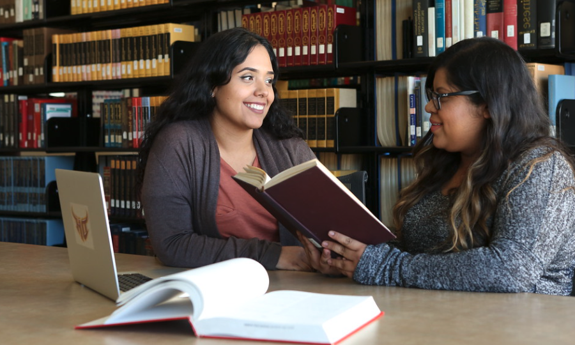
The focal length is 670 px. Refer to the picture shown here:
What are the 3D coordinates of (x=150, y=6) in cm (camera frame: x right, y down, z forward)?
(-71, -87, 349)

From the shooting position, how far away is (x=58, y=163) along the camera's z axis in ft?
13.0

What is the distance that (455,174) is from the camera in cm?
167

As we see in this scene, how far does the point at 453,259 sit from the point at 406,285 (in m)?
0.11

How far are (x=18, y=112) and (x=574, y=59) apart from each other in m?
3.14

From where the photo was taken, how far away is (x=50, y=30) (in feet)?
13.0

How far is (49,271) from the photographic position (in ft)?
5.21

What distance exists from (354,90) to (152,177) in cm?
153

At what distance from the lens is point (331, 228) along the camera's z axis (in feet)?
4.63

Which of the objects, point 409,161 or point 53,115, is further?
point 53,115

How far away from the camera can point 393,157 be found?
9.68 ft

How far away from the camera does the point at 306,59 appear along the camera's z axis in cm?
306

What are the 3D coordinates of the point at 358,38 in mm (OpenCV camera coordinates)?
(313, -594, 2973)

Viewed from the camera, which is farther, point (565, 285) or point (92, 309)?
point (565, 285)

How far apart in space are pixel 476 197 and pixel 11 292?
982mm

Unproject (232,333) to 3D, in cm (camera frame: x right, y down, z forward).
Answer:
(-8, 24, 99)

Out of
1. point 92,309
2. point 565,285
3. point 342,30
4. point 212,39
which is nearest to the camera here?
point 92,309

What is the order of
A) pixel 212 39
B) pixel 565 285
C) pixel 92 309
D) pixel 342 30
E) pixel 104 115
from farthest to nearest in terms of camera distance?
1. pixel 104 115
2. pixel 342 30
3. pixel 212 39
4. pixel 565 285
5. pixel 92 309

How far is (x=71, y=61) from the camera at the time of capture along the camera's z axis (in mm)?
3842

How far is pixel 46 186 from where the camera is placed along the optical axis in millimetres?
3920

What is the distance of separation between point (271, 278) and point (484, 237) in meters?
0.46

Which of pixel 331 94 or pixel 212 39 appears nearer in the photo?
pixel 212 39

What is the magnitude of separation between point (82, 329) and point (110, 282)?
7.6 inches
